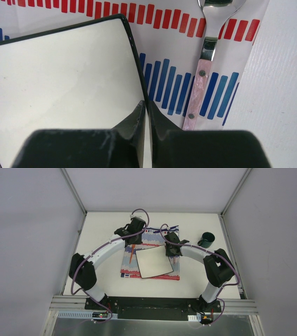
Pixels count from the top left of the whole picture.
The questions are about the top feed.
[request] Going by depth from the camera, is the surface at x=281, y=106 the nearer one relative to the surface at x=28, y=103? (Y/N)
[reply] Y
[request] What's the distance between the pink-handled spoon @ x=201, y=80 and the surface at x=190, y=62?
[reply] around 23 mm
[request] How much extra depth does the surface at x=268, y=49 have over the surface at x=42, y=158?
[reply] around 112 mm
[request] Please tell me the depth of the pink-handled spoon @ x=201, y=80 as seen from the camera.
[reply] around 157 mm
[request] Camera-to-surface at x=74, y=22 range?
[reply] around 151 mm
